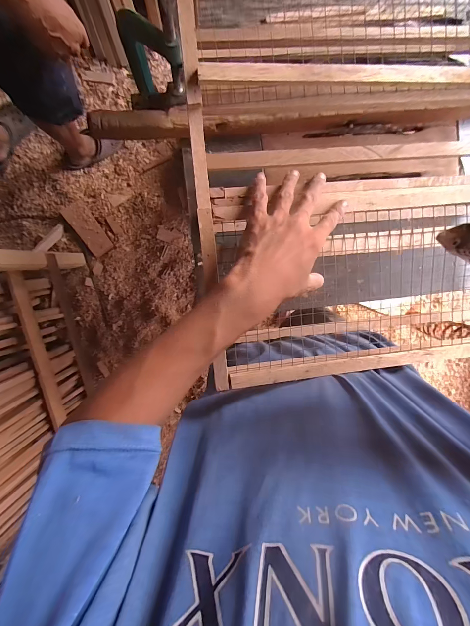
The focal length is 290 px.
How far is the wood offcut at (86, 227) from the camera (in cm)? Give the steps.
Edges: (68, 205), (107, 253)
Real size ≈ 25.8 cm
Size in pixels = sqrt((107 - 68)^2 + (253 - 205)^2) = 62 px
Depth = focal length * real size / size in pixels = 290 * 25.8 / 62 = 120.7 cm
